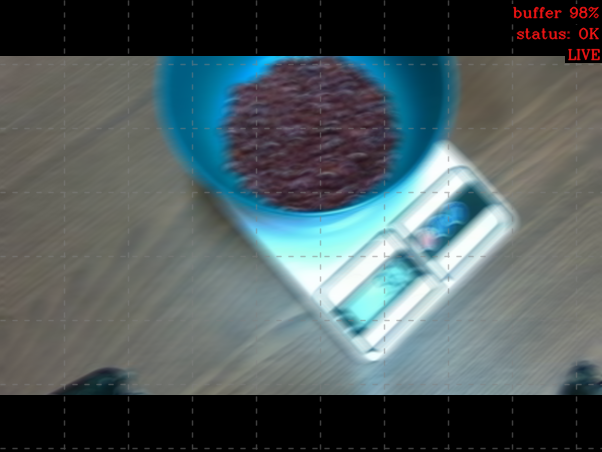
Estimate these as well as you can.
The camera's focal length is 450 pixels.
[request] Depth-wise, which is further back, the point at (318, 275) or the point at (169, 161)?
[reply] the point at (169, 161)
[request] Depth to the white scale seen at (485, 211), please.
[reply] around 31.6 cm
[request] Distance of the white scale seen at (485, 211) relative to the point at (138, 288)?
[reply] around 25.5 cm
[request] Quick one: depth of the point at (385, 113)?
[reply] around 31.2 cm
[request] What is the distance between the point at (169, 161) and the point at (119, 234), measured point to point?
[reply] around 6.7 cm
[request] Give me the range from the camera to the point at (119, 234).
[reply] around 34.8 cm
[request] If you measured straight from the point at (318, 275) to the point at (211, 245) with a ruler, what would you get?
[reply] around 8.7 cm
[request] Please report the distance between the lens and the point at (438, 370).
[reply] around 30.4 cm
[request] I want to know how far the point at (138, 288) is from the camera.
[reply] around 33.5 cm
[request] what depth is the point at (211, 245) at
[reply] around 34.1 cm
